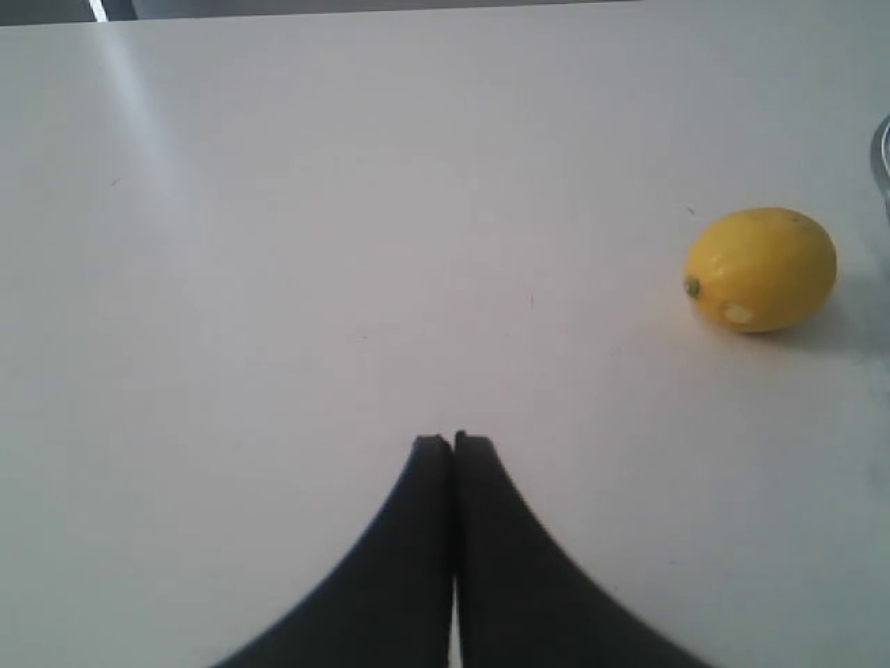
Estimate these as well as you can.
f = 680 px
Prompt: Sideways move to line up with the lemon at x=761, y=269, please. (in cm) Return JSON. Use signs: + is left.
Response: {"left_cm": -13}

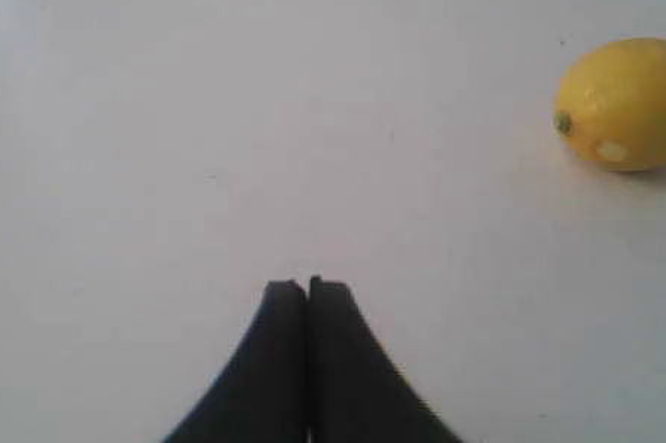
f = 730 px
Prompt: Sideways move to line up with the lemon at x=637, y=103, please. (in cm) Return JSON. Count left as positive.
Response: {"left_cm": -13}

